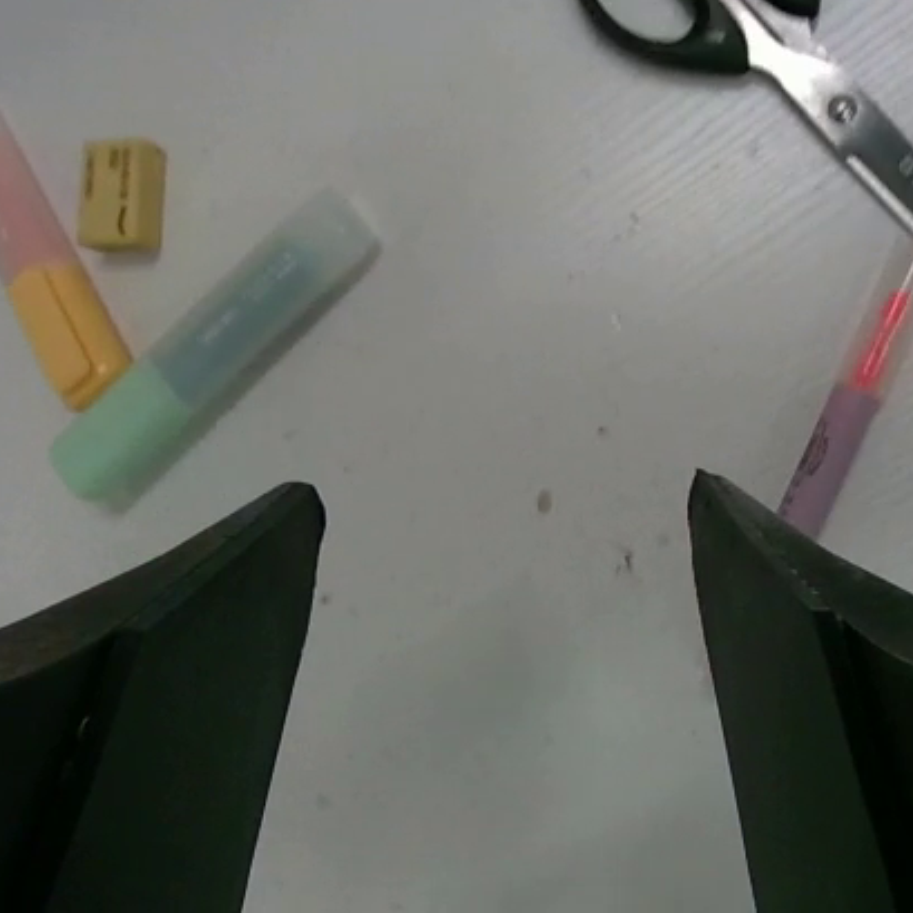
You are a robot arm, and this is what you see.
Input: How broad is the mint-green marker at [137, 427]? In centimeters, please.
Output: 2.3 centimeters.
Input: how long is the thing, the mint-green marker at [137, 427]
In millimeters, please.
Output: 115 millimeters.
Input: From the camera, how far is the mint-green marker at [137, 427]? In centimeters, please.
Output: 25.2 centimeters.
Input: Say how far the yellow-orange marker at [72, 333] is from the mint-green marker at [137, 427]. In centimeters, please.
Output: 3.7 centimeters.
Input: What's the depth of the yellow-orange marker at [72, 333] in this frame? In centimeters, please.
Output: 26.1 centimeters.
